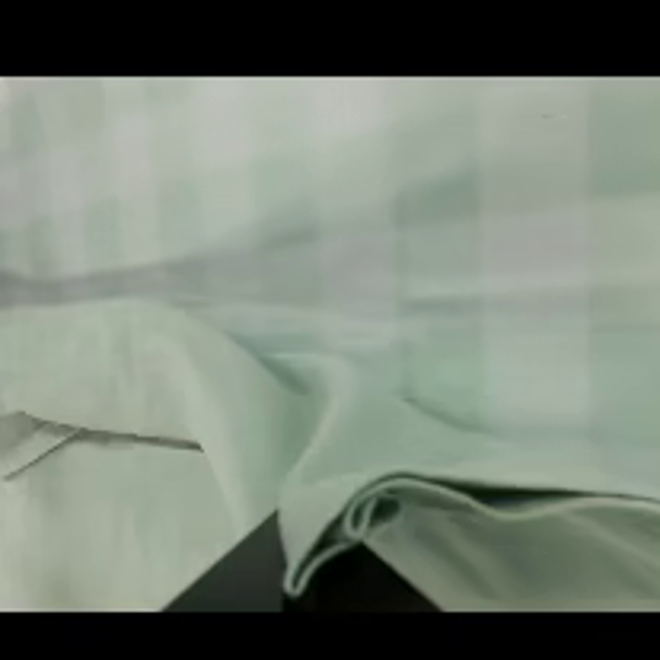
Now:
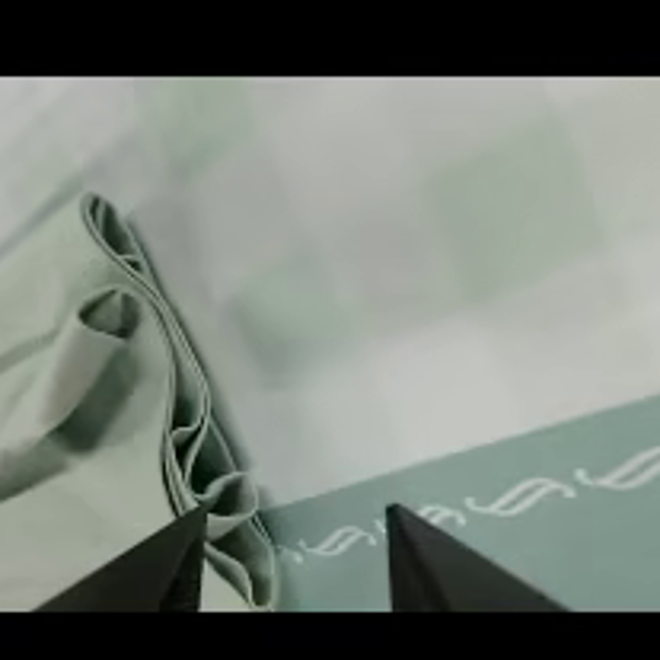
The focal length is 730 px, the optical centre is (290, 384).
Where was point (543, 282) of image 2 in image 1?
out of view
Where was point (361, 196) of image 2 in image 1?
out of view
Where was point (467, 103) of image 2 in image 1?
out of view
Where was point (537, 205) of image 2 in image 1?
out of view
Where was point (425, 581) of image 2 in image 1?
on the gripper
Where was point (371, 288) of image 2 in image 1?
out of view
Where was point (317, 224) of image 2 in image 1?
out of view
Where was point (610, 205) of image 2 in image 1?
out of view
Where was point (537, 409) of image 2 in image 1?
out of view
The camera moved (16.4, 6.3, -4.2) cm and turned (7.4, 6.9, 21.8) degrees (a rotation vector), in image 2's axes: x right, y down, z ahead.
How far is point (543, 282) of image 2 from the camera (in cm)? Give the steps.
Same point in image 1: out of view, so can't triangulate
Depth ~ 20.4 cm
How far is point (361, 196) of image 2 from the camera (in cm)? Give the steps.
Same point in image 1: out of view, so can't triangulate
Depth ~ 22.5 cm
